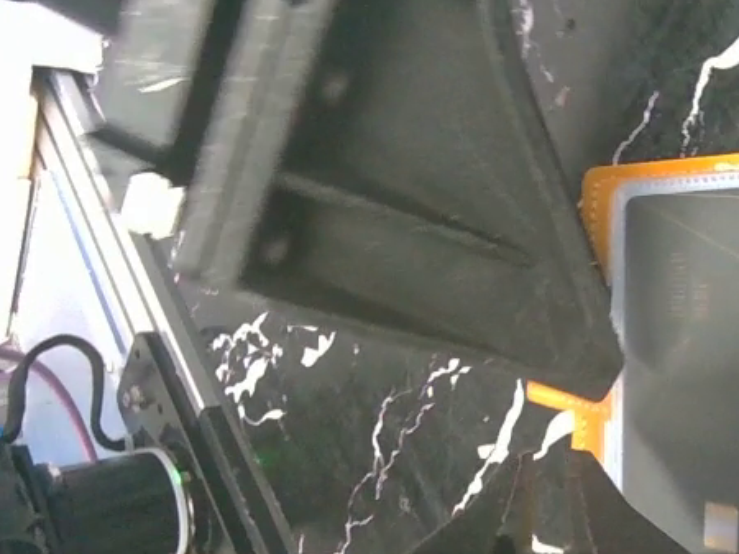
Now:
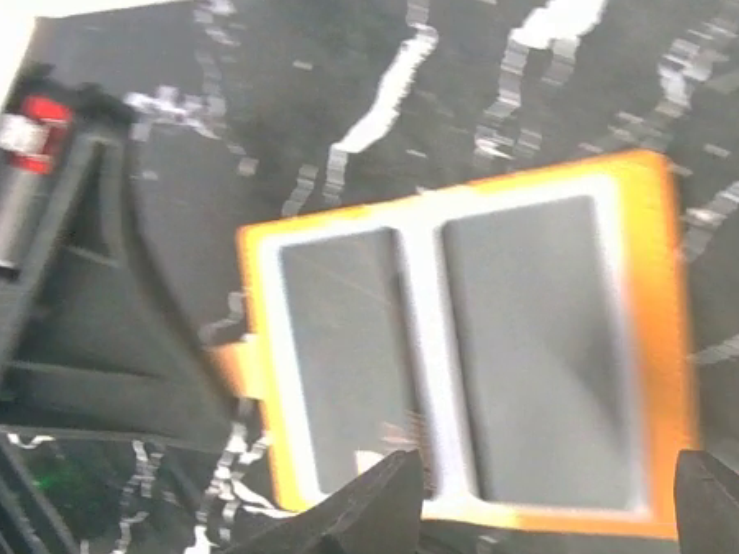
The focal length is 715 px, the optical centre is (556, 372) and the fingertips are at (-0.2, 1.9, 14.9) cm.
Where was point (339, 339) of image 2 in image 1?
[704, 340]
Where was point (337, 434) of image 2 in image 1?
[669, 481]
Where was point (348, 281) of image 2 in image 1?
out of view
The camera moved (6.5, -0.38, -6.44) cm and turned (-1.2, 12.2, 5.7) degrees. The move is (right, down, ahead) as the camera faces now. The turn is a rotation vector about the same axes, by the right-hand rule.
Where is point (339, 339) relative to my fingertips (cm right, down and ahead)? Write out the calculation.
Same point in image 1: (704, 340)
Lens distortion: small
With the camera's turn undone = (704, 340) rotated by (1.2, -12.2, -5.7) degrees = (545, 319)
Disparity in x = 545 - 339 = 206 px
Pixels from centre = 545 - 556 = -11 px
Depth = (focal length * move right - pixels from centre * move ahead) / disparity = (715 * 6.5 - (-11) * (-6.44)) / 206 = (4647.5 - 70.84) / 206 = 4576.66 / 206 = 22.2 cm
Right of the camera = (x - centre x) * depth / focal length = (339 - 556) * 22.2 / 715 = -6.7 cm
Down from the camera = (y - centre y) * depth / focal length = (339 - 372) * 22.2 / 715 = -1.0 cm
Offset = (right, down, depth) - fingertips = (-6.7, -1.0, 22.2) - (-0.2, 1.9, 14.9) = (-6.5, -2.9, 7.3) cm
Is that point where the fingertips would close? no
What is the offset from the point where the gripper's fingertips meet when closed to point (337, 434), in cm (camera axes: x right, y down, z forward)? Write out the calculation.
Same point in image 1: (669, 481)
Lens distortion: small
With the camera's turn undone = (669, 481) rotated by (1.2, -12.2, -5.7) degrees = (525, 460)
Disparity in x = 525 - 337 = 188 px
Pixels from centre = 525 - 556 = -31 px
Depth = (focal length * move right - pixels from centre * move ahead) / disparity = (715 * 6.5 - (-31) * (-6.44)) / 188 = (4647.5 - 199.64) / 188 = 4447.86 / 188 = 23.7 cm
Right of the camera = (x - centre x) * depth / focal length = (337 - 556) * 23.7 / 715 = -7.3 cm
Down from the camera = (y - centre y) * depth / focal length = (434 - 372) * 23.7 / 715 = 2.1 cm
Offset = (right, down, depth) - fingertips = (-7.3, 2.1, 23.7) - (-0.2, 1.9, 14.9) = (-7.1, 0.2, 8.8) cm
Is that point where the fingertips would close? no
